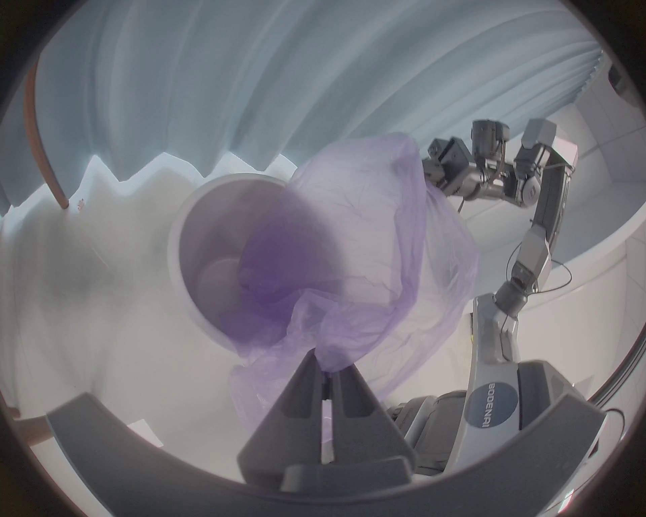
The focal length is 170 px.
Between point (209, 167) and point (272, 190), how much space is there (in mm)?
275

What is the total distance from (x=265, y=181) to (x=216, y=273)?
0.764ft

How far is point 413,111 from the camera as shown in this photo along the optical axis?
47.7cm

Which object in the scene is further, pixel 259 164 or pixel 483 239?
pixel 483 239

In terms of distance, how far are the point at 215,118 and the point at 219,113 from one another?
1.6 cm

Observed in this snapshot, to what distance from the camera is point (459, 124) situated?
0.624 m

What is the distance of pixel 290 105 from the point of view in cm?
32.3

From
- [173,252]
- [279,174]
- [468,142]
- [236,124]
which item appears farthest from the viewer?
[468,142]

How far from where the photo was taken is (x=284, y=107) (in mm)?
327

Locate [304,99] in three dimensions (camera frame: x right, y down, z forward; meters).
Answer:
(-0.042, -0.366, 0.309)

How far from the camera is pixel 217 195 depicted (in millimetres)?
187

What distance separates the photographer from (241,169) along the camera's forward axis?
0.491 m

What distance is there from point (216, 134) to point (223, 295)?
13.71 inches

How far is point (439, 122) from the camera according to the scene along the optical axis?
58.6cm

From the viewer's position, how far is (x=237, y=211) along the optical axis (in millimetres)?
252

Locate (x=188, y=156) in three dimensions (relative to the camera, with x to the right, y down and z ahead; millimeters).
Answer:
(-340, -259, 329)

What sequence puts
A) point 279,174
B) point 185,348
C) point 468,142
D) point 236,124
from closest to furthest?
point 185,348 → point 236,124 → point 279,174 → point 468,142

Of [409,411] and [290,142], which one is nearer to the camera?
[409,411]

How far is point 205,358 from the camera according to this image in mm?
281

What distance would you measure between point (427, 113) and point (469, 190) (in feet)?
2.199

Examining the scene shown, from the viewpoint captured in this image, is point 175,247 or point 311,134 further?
point 311,134

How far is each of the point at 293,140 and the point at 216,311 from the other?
0.576 metres

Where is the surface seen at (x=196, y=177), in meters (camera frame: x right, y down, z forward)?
(-0.351, -0.226, 0.390)
